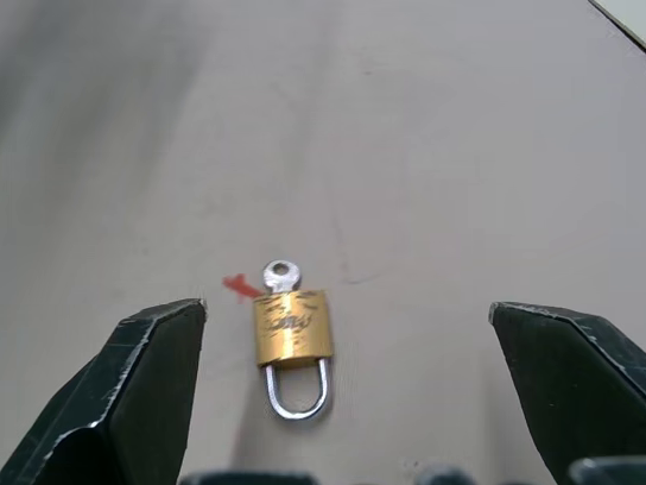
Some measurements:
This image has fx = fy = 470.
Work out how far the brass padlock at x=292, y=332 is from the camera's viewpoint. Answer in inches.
I'd say 5.5 in.
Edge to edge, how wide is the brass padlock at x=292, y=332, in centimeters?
roughly 2.2 cm
